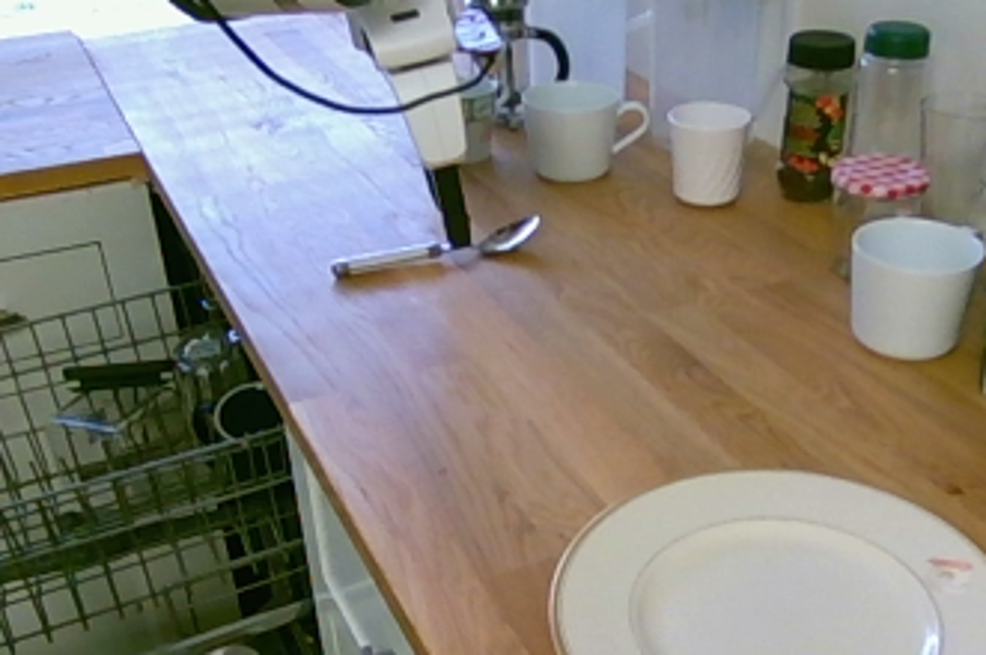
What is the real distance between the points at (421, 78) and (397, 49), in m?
0.027
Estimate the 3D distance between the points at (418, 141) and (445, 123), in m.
0.025
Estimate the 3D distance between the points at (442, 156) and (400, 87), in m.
0.060
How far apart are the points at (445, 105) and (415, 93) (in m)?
0.024
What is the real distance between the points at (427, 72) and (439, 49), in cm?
2.0
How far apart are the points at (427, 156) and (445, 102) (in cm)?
4.4
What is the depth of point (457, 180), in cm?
94.4
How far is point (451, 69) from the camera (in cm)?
86.4
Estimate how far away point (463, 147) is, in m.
0.887
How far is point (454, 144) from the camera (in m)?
0.884
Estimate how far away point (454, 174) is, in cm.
94.0
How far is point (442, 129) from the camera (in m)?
0.876
